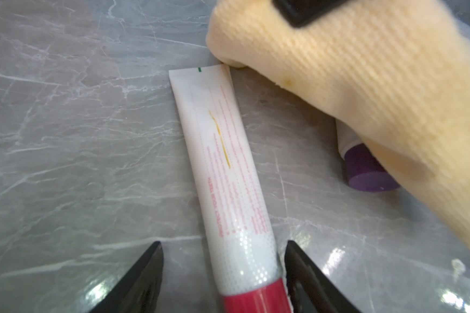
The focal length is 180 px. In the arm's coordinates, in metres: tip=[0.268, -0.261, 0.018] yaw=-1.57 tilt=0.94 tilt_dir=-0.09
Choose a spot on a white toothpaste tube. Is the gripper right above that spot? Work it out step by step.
White toothpaste tube: at (246, 265)
Spot straight below the gripper: (225, 250)
Offset right in the image ≈ 0.008 m
Offset up in the image ≈ -0.005 m
Image right, in the arm's axes = (cos(yaw), sin(yaw)) = (cos(-1.57), sin(-1.57)) = (0.001, -1.000)
Image up, in the arm's axes = (-sin(yaw), cos(yaw)) = (1.000, 0.001)
Move = offset right * image right + offset up * image up = 0.008 * (0.001, -1.000) + (-0.005) * (1.000, 0.001) = (-0.005, -0.008) m
New position = tip + move = (0.268, -0.261) + (-0.005, -0.008) = (0.263, -0.269) m
Distance to move = sqrt((-0.005)^2 + (-0.008)^2) = 0.009 m
Lined up (within 0.02 m)? 0.009 < 0.02, so yes
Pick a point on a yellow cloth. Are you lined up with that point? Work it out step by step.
Yellow cloth: at (382, 64)
Spot straight below the gripper: (225, 250)
Offset right in the image ≈ 0.047 m
Offset up in the image ≈ 0.056 m
Image right, in the arm's axes = (cos(yaw), sin(yaw)) = (cos(-1.57), sin(-1.57)) = (0.001, -1.000)
Image up, in the arm's axes = (-sin(yaw), cos(yaw)) = (1.000, 0.001)
Move = offset right * image right + offset up * image up = 0.047 * (0.001, -1.000) + 0.056 * (1.000, 0.001) = (0.056, -0.047) m
New position = tip + move = (0.268, -0.261) + (0.056, -0.047) = (0.324, -0.308) m
Distance to move = sqrt(0.056^2 + (-0.047)^2) = 0.073 m
Lined up (within 0.02 m)? 0.073 >= 0.02, so no
